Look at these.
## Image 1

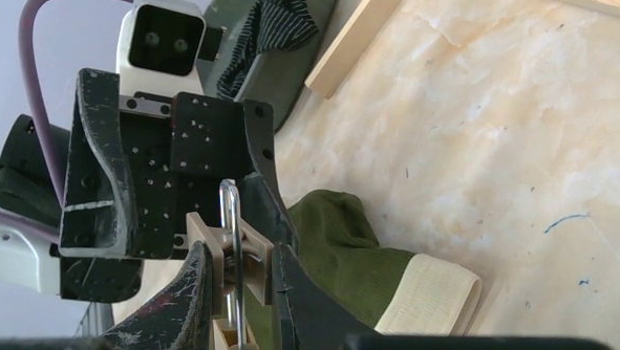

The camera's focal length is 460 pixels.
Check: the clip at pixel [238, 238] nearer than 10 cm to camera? Nope.
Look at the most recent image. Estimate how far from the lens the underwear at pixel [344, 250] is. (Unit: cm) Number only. 28.9
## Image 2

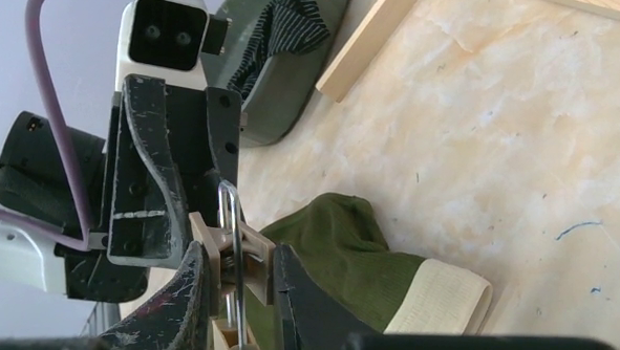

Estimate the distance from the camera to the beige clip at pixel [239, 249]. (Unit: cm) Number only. 14.6
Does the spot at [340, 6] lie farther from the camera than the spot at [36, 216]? Yep.
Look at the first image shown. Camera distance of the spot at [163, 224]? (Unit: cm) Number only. 23.4
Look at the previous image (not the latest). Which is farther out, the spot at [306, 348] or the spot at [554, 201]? spot at [554, 201]
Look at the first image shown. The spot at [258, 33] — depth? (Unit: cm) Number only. 41.8
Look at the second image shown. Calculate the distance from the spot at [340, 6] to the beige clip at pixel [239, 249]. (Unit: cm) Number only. 38.2
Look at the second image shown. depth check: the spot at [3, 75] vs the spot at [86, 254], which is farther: spot at [3, 75]
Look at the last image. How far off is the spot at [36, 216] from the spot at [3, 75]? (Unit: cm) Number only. 53.3
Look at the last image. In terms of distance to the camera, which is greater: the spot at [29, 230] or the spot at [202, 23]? spot at [29, 230]
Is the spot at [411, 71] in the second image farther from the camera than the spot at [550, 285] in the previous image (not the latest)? Yep.
